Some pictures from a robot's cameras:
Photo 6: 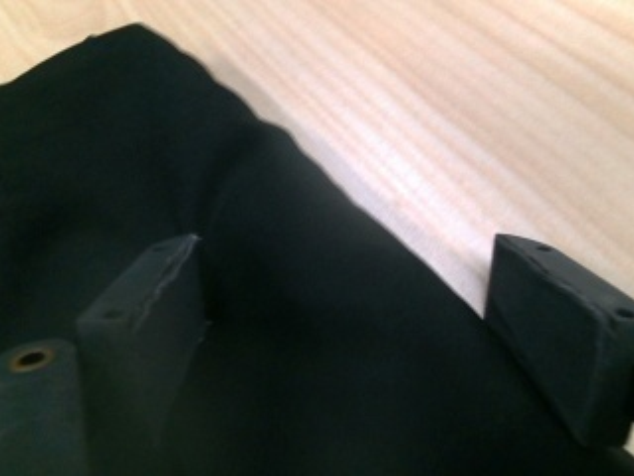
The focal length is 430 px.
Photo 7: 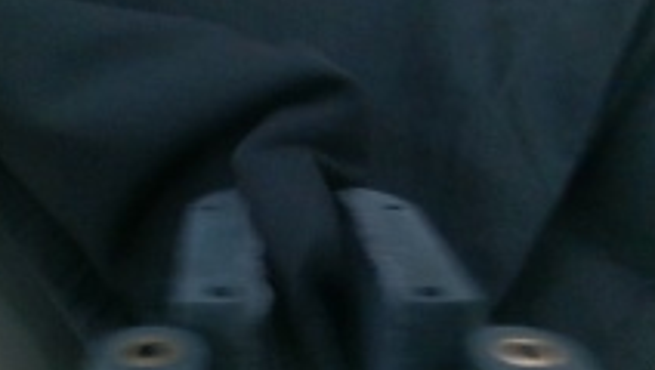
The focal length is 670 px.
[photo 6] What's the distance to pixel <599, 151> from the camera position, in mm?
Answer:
144
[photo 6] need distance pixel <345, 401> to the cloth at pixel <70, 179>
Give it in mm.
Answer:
136
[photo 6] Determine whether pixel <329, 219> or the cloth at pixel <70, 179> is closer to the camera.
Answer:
pixel <329, 219>
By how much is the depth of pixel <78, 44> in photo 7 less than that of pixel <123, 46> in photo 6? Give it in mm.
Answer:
38
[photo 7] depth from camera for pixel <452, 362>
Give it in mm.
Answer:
76
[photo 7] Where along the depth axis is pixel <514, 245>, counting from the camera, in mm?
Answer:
155
